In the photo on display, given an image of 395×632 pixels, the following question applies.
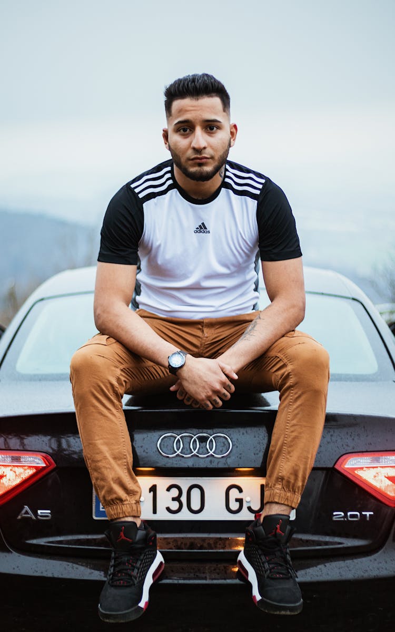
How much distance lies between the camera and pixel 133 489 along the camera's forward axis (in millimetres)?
2035

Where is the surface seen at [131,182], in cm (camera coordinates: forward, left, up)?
(270, 25, 52)

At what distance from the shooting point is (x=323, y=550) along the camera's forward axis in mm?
2029

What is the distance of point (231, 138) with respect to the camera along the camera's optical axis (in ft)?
9.30

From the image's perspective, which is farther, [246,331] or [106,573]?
[246,331]

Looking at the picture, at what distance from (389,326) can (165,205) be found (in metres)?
1.37

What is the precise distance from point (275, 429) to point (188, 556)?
447mm

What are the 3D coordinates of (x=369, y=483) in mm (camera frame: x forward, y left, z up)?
(2025, -499, -486)

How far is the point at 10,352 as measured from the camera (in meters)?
2.91

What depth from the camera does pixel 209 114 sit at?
2.69 meters

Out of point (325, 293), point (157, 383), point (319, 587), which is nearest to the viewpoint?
point (319, 587)

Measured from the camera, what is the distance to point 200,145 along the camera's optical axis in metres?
2.63

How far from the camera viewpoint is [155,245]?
266 cm

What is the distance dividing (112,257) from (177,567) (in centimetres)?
112

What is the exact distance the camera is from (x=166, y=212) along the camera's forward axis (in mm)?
2682

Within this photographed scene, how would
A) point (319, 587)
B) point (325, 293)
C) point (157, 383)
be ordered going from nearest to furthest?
point (319, 587), point (157, 383), point (325, 293)

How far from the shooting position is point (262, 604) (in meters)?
1.95

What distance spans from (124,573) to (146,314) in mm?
1077

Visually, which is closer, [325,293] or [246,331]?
[246,331]

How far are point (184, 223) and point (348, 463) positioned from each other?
1.12 meters

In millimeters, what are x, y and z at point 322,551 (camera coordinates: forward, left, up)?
(2029, -362, -682)

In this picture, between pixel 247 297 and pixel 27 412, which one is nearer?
pixel 27 412

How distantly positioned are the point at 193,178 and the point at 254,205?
0.25 m
